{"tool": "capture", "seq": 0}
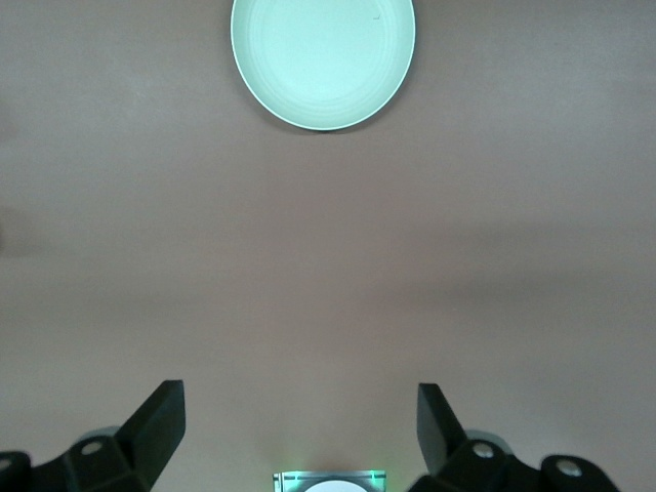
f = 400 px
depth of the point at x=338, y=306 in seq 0 60.0cm from the camera.
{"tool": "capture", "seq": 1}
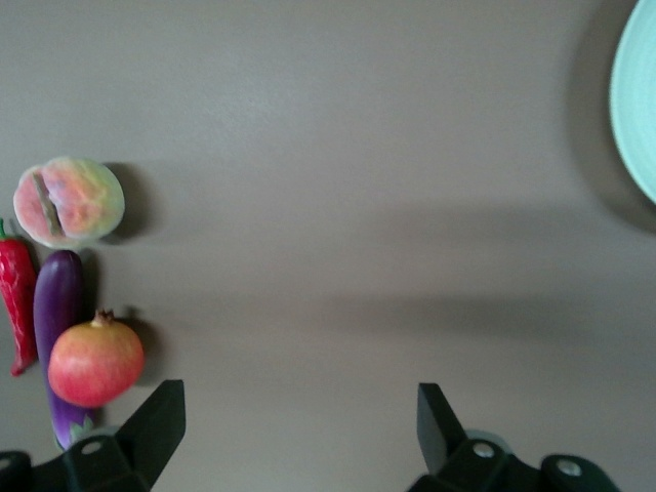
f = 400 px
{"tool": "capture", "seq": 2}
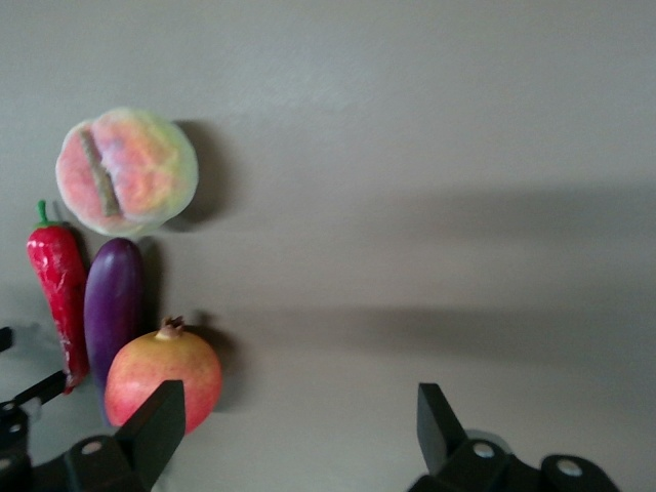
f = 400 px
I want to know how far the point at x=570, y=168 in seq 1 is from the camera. It's about 30.5cm away.
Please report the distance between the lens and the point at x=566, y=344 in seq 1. Approximately 33.6cm.
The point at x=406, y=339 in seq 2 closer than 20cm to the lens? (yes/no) no
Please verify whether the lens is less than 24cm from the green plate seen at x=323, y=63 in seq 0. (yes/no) no
